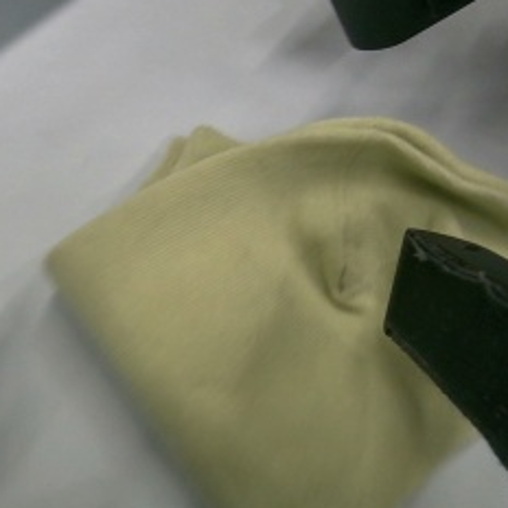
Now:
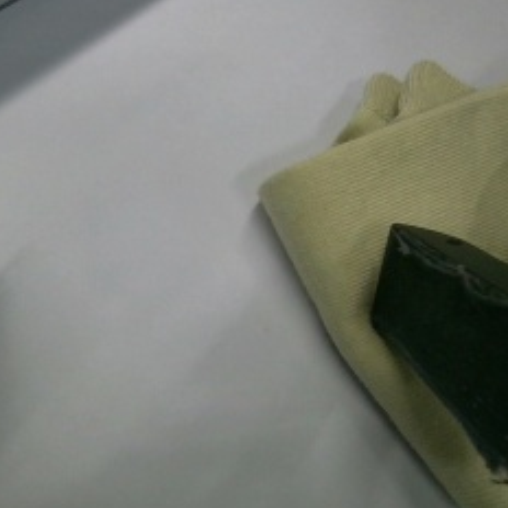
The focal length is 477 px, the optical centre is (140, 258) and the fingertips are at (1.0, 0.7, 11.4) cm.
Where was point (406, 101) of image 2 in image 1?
[185, 157]
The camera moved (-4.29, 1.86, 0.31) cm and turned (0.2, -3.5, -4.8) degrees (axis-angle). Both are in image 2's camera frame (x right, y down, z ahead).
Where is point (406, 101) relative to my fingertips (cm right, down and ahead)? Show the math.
Same point in image 1: (185, 157)
Lens distortion: small
With the camera's turn undone = (185, 157) rotated by (-0.2, 3.5, 4.8) degrees = (223, 163)
Disparity in x = 223 - 406 = -183 px
Pixels from centre = 223 - 140 = 83 px
Depth = (focal length · move right - pixels from centre · move ahead) / disparity = (477 · (-4.29) - 83 · 0.31) / (-183) = (-2046.33 - 25.73) / (-183) = -2072.06 / (-183) = 11.3 cm
Right of the camera = (x - centre x) · depth / focal length = (406 - 140) · 11.3 / 477 = 6.3 cm
Down from the camera = (y - centre y) · depth / focal length = (101 - 258) · 11.3 / 477 = -3.7 cm
From the fingertips = (right, down, depth) - fingertips = (6.3, -3.7, 11.3) - (1.0, 0.7, 11.4) = (5.3, -4.4, -0.1) cm
If I closed now, would that point be between the fingertips? no
